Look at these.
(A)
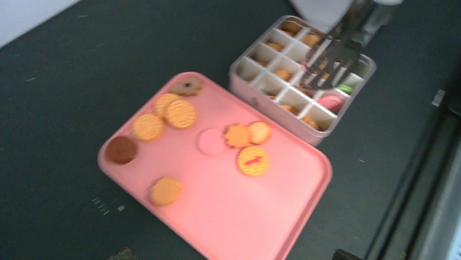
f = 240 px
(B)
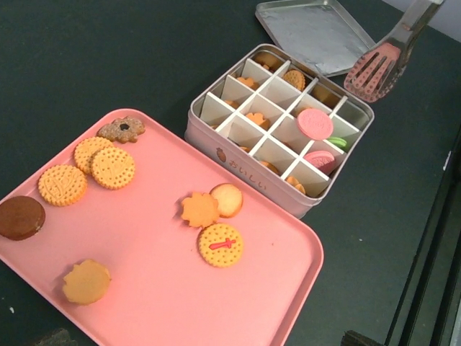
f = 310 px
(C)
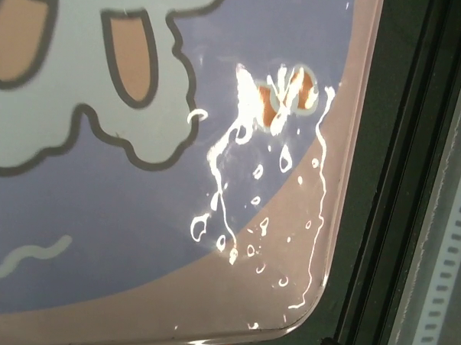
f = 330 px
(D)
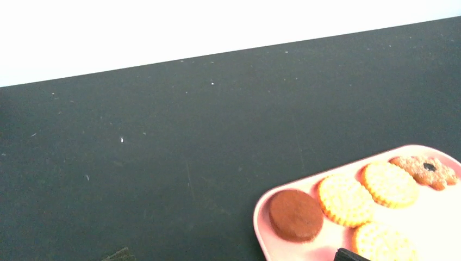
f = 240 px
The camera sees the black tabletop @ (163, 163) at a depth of 10.6 inches.
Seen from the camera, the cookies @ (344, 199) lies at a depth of 8.4 inches.
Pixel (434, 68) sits 16.5 inches from the camera.
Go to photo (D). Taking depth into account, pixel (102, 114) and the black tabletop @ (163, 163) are 5.7 inches apart.
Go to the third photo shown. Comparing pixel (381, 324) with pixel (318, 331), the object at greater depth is pixel (381, 324).
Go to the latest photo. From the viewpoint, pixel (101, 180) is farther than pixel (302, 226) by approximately 2.5 inches.
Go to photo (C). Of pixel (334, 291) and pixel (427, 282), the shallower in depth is pixel (334, 291).
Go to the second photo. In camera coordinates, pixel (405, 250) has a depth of 15.4 inches.
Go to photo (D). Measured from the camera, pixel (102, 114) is 13.4 inches away.
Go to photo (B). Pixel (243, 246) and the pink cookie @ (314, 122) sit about 6.8 inches from each other.
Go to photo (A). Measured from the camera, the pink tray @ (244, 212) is 13.2 inches away.
